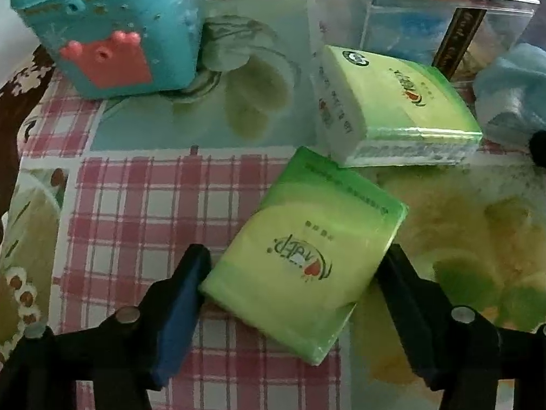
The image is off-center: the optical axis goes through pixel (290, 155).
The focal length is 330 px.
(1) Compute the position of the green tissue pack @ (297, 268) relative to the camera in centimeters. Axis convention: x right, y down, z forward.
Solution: (0.2, 3.2, 10.1)
